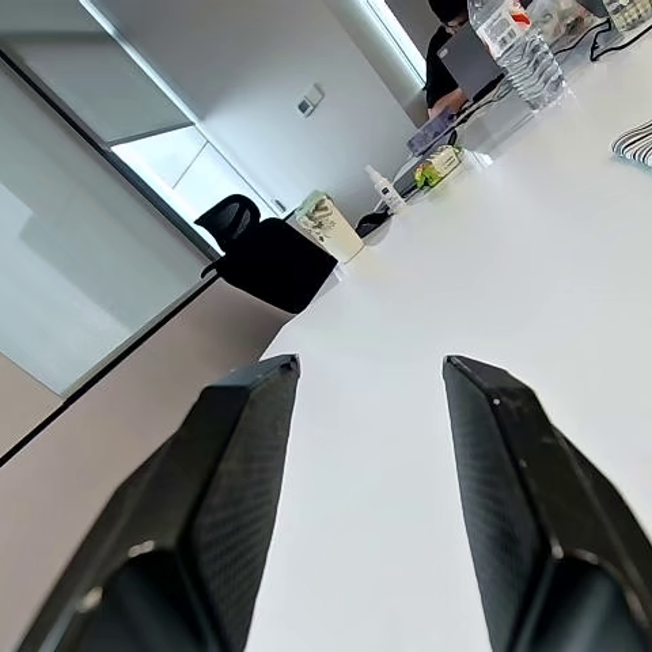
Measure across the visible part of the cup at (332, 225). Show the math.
Actual span ≈ 7.9 cm
Edges: (317, 240), (343, 215)
Span in the image = √((343 − 317)² + (240 − 215)²) = 36 px
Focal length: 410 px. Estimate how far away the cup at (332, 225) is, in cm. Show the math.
Distance = focal length × actual span / span in the image = 410 × 7.9 / 36 = 90.0 cm
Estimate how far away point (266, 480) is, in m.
0.08
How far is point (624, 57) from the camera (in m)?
0.51
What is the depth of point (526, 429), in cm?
6.5
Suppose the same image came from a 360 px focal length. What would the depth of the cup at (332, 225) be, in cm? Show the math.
Distance = focal length × actual span / span in the image = 360 × 7.9 / 36 = 79.0 cm
